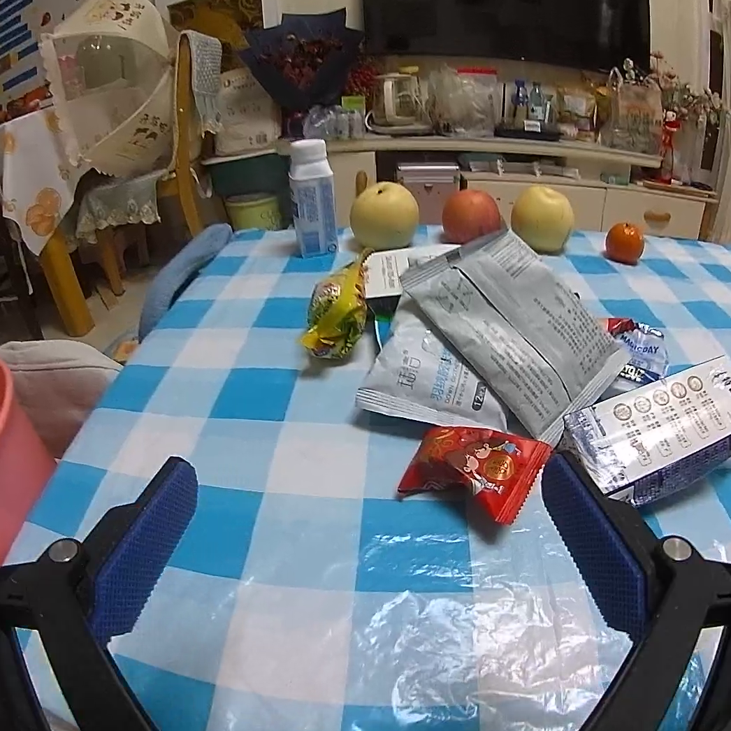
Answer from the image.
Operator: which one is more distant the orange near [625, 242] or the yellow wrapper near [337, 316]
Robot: the orange
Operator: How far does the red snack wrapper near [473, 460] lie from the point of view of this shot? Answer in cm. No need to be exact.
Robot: 21 cm
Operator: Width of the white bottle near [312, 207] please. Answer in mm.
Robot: 49 mm
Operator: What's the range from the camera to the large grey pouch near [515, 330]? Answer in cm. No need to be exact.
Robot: 26 cm
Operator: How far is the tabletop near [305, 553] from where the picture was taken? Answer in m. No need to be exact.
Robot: 0.19 m
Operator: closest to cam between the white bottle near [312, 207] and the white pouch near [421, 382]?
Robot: the white pouch
